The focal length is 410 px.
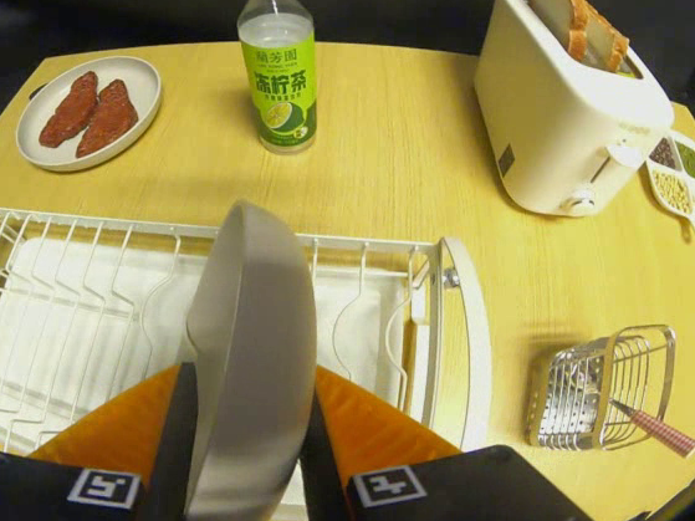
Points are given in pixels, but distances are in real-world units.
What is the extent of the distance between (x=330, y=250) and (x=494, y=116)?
0.815 feet

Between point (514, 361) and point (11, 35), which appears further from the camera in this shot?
point (11, 35)

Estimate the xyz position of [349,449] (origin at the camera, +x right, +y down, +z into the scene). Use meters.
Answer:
(0.004, 0.057, 0.097)

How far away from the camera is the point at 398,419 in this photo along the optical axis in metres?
0.113

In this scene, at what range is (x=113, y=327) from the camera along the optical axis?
0.287 metres

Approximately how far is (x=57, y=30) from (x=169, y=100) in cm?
31.6

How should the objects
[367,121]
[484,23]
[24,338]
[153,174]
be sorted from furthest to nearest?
[484,23] → [367,121] → [153,174] → [24,338]

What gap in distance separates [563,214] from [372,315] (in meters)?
0.224

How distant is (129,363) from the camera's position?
0.277 metres

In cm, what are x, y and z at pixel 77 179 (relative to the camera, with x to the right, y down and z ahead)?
(-28.6, -9.5, 35.9)

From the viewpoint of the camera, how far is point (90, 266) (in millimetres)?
304

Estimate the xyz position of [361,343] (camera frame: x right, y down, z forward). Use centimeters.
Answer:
(1.3, 7.4, 31.2)

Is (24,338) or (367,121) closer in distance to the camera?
(24,338)

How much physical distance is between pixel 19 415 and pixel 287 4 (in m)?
0.450

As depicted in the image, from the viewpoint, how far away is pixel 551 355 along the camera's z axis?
302 mm

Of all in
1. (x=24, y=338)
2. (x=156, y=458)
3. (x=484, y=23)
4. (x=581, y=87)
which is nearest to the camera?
(x=156, y=458)

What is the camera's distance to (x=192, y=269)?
1.039 feet

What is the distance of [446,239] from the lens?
257 millimetres

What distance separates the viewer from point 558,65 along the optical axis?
0.814 feet

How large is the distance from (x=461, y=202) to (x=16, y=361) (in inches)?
17.61

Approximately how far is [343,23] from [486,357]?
0.539 metres

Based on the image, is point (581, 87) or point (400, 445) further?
point (581, 87)

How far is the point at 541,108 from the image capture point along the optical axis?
11.43 inches
